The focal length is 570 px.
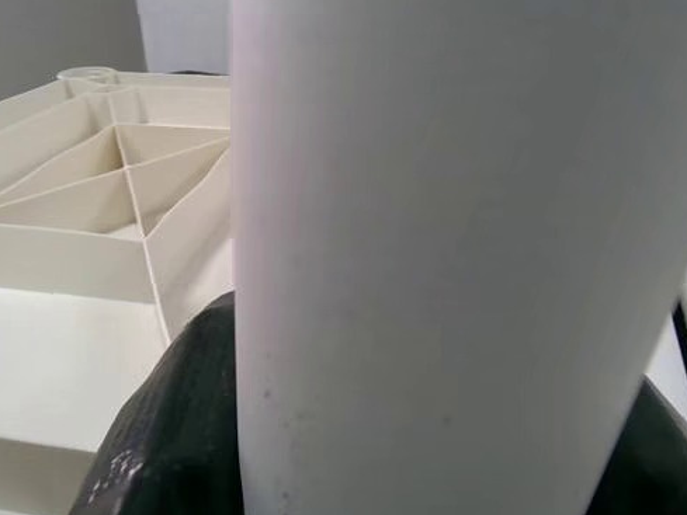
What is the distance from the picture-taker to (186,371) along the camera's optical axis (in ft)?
0.20

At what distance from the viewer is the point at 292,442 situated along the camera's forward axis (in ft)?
0.17

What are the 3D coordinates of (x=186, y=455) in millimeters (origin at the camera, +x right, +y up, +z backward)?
(-15, -19, -54)

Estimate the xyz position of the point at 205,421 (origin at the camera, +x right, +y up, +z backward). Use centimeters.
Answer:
(-1.4, -1.6, -5.7)

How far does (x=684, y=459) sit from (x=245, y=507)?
0.148 ft

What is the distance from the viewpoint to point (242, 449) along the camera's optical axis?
5.7 centimetres

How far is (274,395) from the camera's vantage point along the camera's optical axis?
0.05 m

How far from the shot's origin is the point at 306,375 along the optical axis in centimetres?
5.1

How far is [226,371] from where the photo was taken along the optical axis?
6.2cm

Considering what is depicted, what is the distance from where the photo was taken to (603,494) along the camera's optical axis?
0.06 metres

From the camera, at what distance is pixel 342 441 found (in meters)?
0.05

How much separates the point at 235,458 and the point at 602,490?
0.122 ft

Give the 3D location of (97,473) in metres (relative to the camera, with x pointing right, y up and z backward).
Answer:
(-0.025, -0.022, -0.056)

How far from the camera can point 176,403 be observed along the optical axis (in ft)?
0.19
